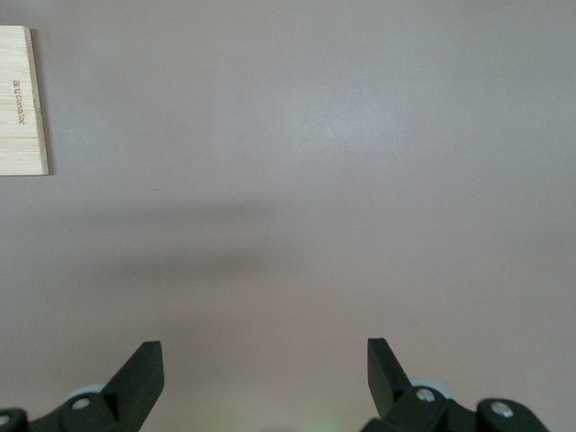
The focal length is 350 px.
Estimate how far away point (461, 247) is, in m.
0.651
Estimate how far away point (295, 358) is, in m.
0.684
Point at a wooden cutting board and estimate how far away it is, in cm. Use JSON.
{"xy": [22, 148], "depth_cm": 59.0}
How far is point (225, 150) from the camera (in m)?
0.612
